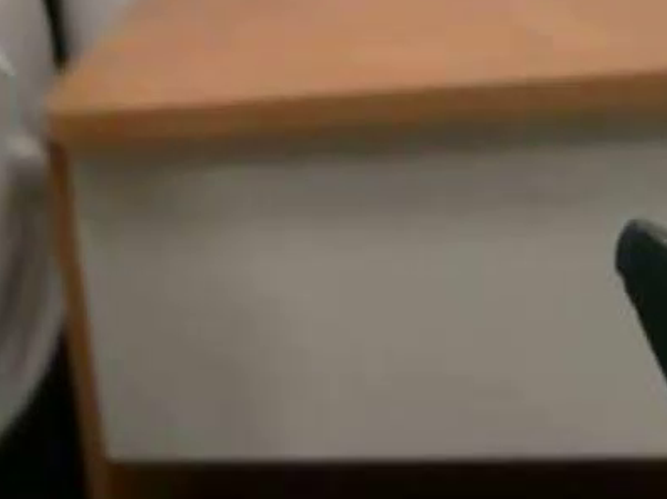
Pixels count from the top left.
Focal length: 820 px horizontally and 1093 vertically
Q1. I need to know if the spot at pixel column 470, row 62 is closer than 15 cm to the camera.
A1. nope

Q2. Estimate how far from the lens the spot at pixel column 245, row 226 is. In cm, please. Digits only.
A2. 40.1

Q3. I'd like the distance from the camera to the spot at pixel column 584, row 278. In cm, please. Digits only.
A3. 40.7

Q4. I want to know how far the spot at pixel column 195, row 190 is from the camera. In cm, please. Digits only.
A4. 39.5

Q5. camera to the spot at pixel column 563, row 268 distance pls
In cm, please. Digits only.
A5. 40.5

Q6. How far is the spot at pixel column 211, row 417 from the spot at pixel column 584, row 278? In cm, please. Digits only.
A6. 19.4

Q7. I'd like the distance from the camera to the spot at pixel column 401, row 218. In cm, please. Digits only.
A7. 39.8

